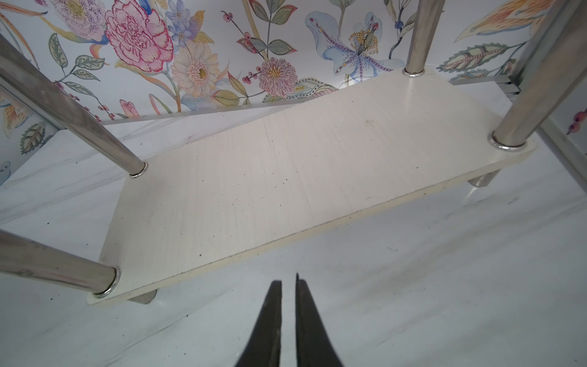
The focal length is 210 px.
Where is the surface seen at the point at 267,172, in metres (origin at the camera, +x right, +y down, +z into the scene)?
(-0.024, 0.000, 0.264)

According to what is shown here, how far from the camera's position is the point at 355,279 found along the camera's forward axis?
233 millimetres

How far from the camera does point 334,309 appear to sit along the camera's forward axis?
22.2 cm

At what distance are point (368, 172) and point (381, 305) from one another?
133mm

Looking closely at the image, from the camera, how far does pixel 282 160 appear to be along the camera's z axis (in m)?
0.27

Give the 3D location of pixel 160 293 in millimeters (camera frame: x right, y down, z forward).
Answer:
(-168, 151, 273)

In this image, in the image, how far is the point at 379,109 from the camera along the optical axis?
0.29m

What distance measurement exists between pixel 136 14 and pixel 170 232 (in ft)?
1.44

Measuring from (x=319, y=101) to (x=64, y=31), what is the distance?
1.957 feet

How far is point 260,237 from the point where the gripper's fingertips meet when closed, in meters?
0.12

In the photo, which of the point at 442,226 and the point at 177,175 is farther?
the point at 177,175

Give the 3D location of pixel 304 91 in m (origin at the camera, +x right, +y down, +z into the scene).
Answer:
(0.043, -0.180, 0.485)

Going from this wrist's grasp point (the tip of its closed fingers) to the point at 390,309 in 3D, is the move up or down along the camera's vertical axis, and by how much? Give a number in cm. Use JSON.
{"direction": "down", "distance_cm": 8.2}

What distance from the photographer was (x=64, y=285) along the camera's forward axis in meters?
0.19

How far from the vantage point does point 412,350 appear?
19.1 centimetres

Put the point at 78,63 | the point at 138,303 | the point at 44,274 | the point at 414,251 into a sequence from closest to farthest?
1. the point at 44,274
2. the point at 414,251
3. the point at 138,303
4. the point at 78,63

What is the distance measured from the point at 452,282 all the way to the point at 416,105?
20.3 centimetres

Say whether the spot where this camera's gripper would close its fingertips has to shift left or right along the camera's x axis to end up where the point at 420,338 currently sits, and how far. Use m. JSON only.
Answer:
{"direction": "right", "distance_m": 0.129}

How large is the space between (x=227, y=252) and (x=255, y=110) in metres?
0.34

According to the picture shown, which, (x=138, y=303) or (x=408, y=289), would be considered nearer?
(x=408, y=289)

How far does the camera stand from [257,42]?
0.43 metres

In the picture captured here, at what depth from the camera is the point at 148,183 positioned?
0.30 metres

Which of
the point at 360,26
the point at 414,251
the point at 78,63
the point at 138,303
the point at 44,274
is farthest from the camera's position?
the point at 78,63

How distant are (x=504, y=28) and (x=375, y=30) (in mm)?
208

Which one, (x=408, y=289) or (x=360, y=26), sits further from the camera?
(x=360, y=26)

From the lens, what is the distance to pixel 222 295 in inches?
10.01

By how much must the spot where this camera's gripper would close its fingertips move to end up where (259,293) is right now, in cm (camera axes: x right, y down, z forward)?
(-3.1, 8.5, 15.3)
